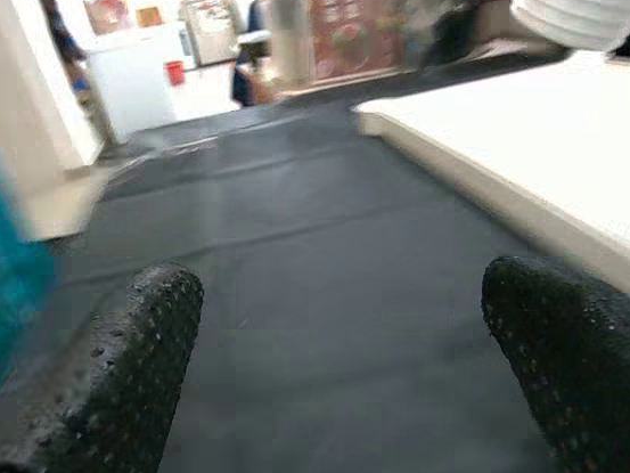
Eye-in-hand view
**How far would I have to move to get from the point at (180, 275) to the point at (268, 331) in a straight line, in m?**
~0.269 meters

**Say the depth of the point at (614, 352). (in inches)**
~2.5 inches

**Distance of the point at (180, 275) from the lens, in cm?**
~9.3 centimeters

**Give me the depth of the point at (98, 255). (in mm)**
~487 millimeters

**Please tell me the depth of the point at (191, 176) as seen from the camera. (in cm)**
~67.7 centimeters

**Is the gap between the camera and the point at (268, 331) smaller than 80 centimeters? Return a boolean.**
True

